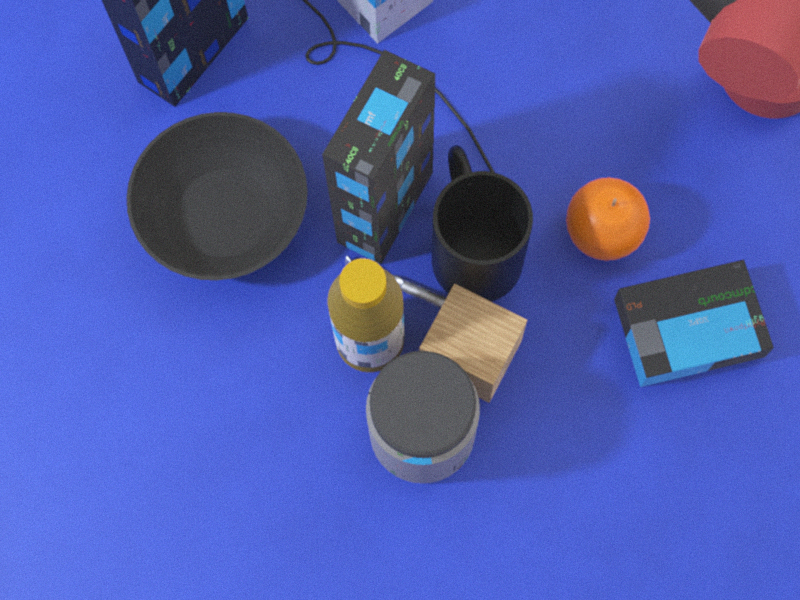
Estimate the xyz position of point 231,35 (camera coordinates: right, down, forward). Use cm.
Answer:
(-13.4, -21.0, 104.8)

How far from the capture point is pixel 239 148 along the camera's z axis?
1.006 meters

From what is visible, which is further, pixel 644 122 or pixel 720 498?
pixel 644 122

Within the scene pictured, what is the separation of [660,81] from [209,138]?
35.5 cm

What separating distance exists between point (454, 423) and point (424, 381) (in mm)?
34

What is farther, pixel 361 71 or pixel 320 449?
pixel 361 71

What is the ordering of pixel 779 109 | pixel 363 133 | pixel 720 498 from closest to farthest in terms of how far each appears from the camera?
pixel 363 133 → pixel 720 498 → pixel 779 109

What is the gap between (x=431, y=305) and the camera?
984mm

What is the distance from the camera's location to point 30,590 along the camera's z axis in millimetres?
925

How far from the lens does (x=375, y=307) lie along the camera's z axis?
859 mm

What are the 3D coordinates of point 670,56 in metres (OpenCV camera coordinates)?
(0.214, -0.193, 1.044)

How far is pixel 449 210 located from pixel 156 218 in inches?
8.70

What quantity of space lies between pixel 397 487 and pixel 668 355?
21.5cm

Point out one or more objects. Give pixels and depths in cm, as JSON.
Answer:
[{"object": "box", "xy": [381, 156], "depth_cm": 84.0}, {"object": "mug", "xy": [479, 230], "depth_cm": 99.7}]

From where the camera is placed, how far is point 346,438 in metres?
0.955

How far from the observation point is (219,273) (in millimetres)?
968

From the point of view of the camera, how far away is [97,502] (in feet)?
3.094

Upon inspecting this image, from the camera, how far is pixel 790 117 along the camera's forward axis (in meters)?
1.026
